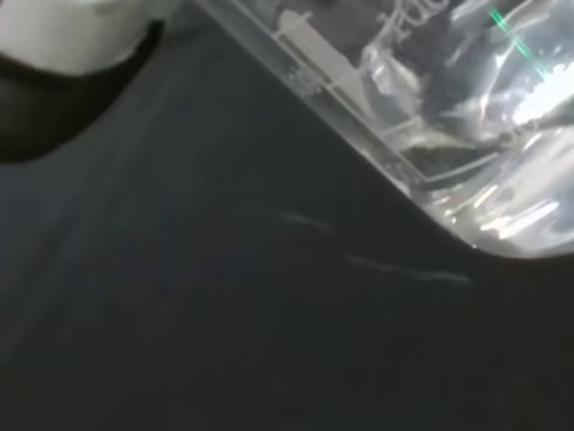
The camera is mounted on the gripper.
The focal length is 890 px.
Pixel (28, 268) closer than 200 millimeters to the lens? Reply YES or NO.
NO
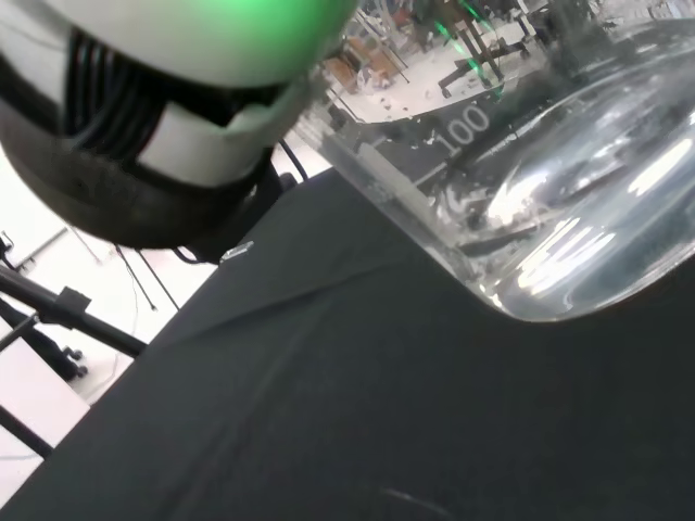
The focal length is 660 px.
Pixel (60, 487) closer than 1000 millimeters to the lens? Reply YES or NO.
YES
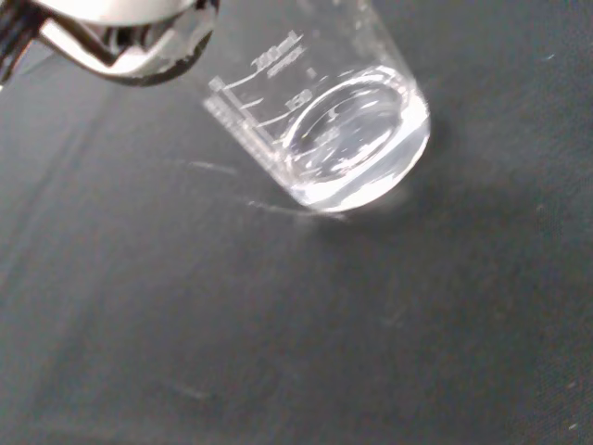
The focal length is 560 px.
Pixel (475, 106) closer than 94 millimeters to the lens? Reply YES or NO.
NO
